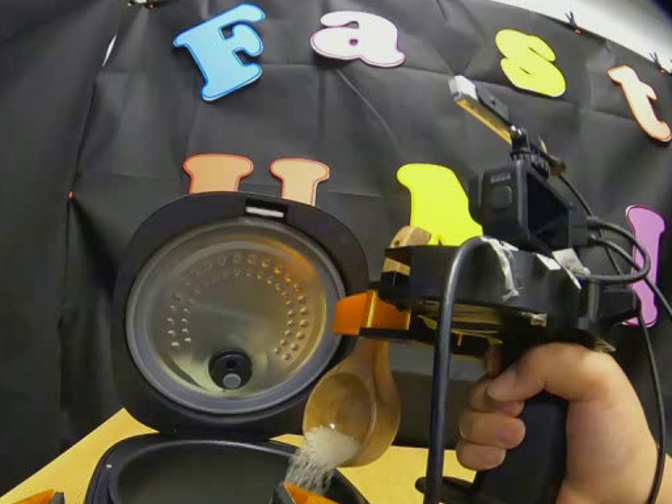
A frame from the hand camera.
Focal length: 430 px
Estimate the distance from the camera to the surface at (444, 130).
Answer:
~852 mm
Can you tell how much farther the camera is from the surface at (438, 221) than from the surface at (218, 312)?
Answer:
~499 mm
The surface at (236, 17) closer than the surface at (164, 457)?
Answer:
no
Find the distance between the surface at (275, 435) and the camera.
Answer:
~343 mm
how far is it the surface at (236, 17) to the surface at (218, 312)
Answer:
~1027 mm
